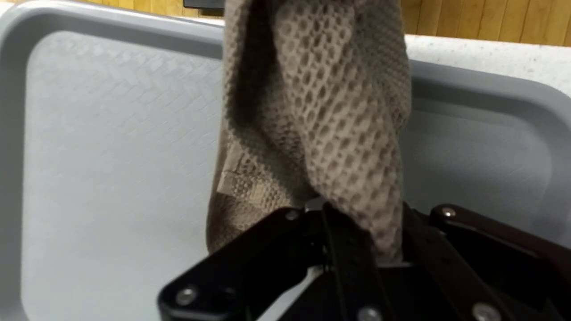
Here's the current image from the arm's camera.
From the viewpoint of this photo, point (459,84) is 7.5 inches away.
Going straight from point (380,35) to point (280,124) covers 2.1 inches.
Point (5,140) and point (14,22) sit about 3.5 inches from each other.
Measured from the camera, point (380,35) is 5.1 inches away.
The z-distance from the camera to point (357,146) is 4.3 inches.
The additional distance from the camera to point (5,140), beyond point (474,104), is 2.0 inches.
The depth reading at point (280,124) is 5.5 inches.
